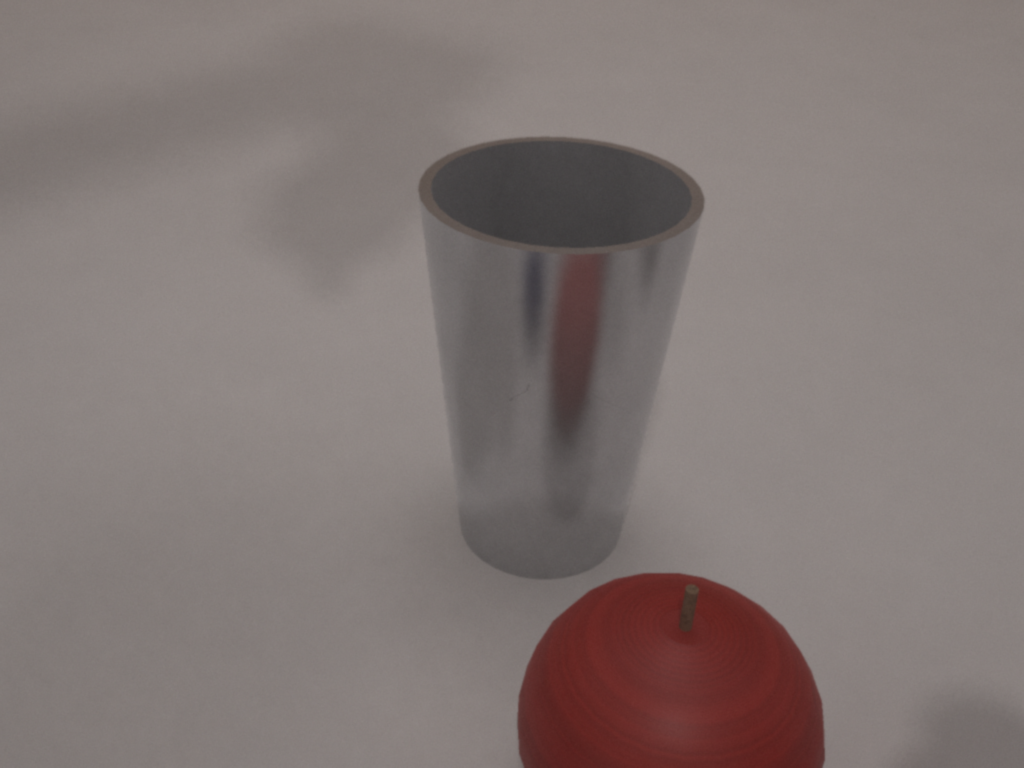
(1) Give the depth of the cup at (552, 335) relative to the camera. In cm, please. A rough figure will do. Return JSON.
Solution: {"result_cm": 23}
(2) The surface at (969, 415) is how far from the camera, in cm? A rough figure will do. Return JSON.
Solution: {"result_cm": 36}
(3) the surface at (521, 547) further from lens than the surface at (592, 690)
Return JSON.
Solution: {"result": true}
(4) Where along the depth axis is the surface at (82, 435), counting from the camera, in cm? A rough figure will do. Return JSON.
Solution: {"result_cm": 34}
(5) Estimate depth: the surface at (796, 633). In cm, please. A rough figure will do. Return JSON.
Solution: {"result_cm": 28}
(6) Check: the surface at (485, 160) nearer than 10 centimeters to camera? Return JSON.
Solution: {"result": false}
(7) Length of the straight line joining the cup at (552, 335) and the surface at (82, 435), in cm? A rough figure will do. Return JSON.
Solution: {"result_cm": 18}
